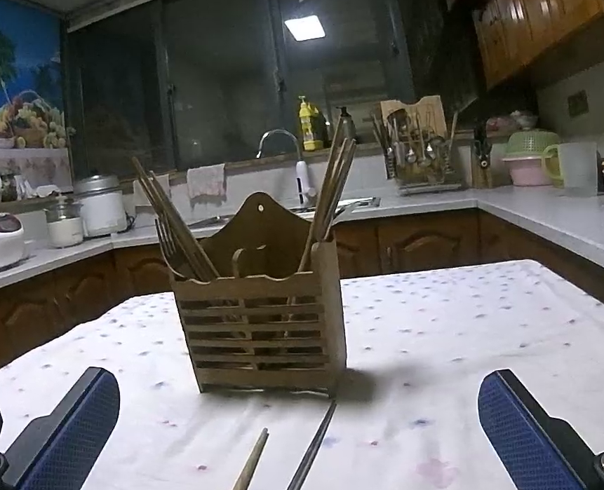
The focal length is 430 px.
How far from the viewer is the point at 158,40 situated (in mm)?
2227

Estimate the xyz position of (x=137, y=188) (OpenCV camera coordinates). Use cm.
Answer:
(-87.7, -30.3, 217.9)

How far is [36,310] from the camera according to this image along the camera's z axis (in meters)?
1.21

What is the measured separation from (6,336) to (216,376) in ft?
3.47

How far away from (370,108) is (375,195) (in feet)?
1.50

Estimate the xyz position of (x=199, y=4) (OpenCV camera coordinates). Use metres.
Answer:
(-0.586, -1.388, 2.170)

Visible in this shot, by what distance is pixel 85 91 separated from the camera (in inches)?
92.72

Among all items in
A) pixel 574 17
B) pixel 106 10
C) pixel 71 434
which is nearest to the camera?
pixel 71 434

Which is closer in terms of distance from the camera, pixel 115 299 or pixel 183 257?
pixel 183 257

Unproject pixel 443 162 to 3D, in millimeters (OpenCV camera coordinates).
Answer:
(589, -343, 1711)

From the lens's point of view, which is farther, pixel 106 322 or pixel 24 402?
pixel 106 322

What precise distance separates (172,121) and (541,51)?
1.90m

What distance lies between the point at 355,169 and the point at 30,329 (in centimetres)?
150.1

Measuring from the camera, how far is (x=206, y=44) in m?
2.21

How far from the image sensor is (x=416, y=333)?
0.48 metres

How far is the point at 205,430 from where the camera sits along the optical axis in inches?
13.08

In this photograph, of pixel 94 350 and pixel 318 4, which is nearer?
pixel 94 350

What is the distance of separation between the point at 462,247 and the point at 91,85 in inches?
91.03

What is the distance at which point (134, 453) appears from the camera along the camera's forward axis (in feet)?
0.98

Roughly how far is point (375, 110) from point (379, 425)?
1.94 metres

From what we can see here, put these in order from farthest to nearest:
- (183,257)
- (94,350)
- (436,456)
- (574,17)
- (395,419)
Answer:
(574,17)
(94,350)
(183,257)
(395,419)
(436,456)

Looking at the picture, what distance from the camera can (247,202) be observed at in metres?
0.43

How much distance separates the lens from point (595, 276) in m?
0.53
